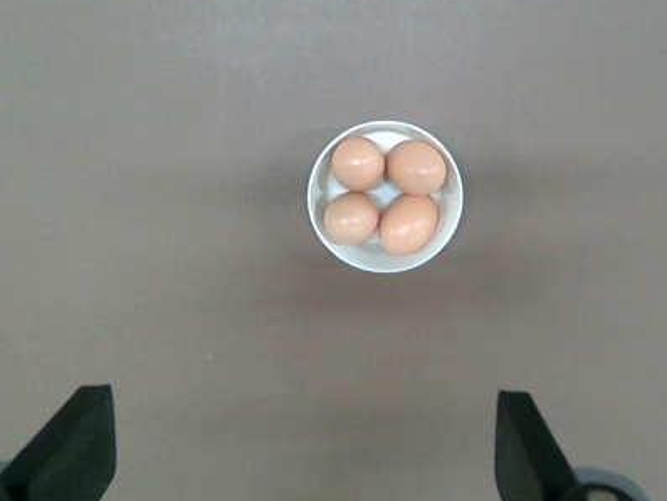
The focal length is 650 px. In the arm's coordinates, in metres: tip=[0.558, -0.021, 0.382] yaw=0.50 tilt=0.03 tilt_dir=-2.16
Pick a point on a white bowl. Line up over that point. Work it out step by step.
White bowl: at (367, 256)
Spot straight below the gripper: (346, 188)
Error right in the picture ≈ 0.015 m
Error up in the picture ≈ -0.056 m
Picture right, in the arm's axes = (cos(yaw), sin(yaw)) = (cos(0.50), sin(0.50)) = (0.878, 0.479)
Picture up, in the arm's axes = (-sin(yaw), cos(yaw)) = (-0.479, 0.878)
Move = error right × picture right + error up × picture up = 0.015 × (0.878, 0.479) + (-0.056) × (-0.479, 0.878) = (0.040, -0.042) m
New position = tip + move = (0.558, -0.021) + (0.040, -0.042) = (0.598, -0.063) m
Length of the move = √(0.040² + (-0.042)²) = 0.058 m
Lined up to begin with (within 0.02 m)? 0.058 ≥ 0.02, so no
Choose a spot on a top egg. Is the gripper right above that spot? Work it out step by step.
Top egg: at (358, 157)
Spot straight below the gripper: (346, 188)
Error right in the picture ≈ 0.010 m
Error up in the picture ≈ 0.024 m
Picture right, in the arm's axes = (cos(yaw), sin(yaw)) = (cos(0.50), sin(0.50)) = (0.878, 0.479)
Picture up, in the arm's axes = (-sin(yaw), cos(yaw)) = (-0.479, 0.878)
Move = error right × picture right + error up × picture up = 0.010 × (0.878, 0.479) + 0.024 × (-0.479, 0.878) = (-0.003, 0.026) m
New position = tip + move = (0.558, -0.021) + (-0.003, 0.026) = (0.555, 0.005) m
Length of the move = √((-0.003)² + 0.026²) = 0.026 m
Lined up (within 0.02 m)? 0.026 ≥ 0.02, so no
